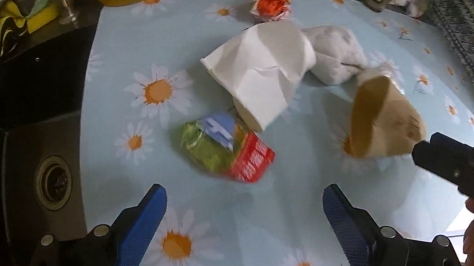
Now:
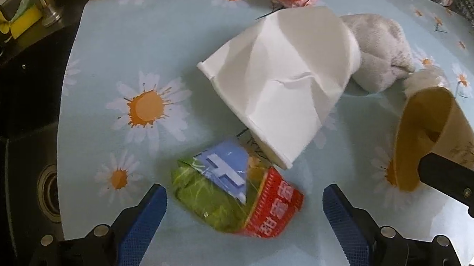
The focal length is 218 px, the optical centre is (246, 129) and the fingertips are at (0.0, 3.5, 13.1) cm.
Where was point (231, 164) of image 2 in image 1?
[223, 125]
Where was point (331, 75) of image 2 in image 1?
[292, 68]
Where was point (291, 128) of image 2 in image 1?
[265, 103]
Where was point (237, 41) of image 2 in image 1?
[228, 45]
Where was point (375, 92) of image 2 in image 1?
[332, 84]
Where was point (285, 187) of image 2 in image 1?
[261, 144]
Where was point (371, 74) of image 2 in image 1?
[325, 68]
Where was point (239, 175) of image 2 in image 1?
[228, 132]
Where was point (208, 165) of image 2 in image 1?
[206, 125]
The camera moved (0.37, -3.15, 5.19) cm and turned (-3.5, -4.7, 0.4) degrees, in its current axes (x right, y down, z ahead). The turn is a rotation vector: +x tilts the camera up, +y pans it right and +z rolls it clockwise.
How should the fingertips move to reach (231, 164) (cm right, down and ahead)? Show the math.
Same point in image 1: (223, 125)
Lens distortion: small
Without the rotation = (223, 125) rotated by (3.5, 4.7, -0.4) degrees = (241, 112)
Shift in y = 112 - 164 = -52 px
Pixels from centre = 112 - 129 = -17 px
Depth = (focal length * move down - pixels from centre * move ahead) / shift = (218 * (-3.15) - (-17) * 5.19) / (-52) = (-686.7 - (-88.23)) / (-52) = -598.47 / (-52) = 11.5 cm
Right of the camera = (x - centre x) * depth / focal length = (231 - 246) * 11.5 / 218 = -0.8 cm
Down from the camera = (y - centre y) * depth / focal length = (164 - 129) * 11.5 / 218 = 1.8 cm
Offset = (right, down, depth) - fingertips = (-0.8, 1.8, 11.5) - (0.0, 3.5, 13.1) = (-0.8, -1.7, -1.6) cm
Between the fingers? no
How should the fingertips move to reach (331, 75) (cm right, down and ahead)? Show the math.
Same point in image 1: (292, 68)
Lens distortion: small
Without the rotation = (292, 68) rotated by (3.5, 4.7, -0.4) degrees = (312, 51)
Shift in y = 51 - 75 = -24 px
Pixels from centre = 51 - 129 = -78 px
Depth = (focal length * move down - pixels from centre * move ahead) / shift = (218 * (-3.15) - (-78) * 5.19) / (-24) = (-686.7 - (-404.82)) / (-24) = -281.88 / (-24) = 11.7 cm
Right of the camera ≈ 5.0 cm
Down from the camera ≈ -3.1 cm
Offset = (right, down, depth) - fingertips = (5.0, -3.1, 11.7) - (0.0, 3.5, 13.1) = (5.0, -6.6, -1.4) cm
Between the fingers? no
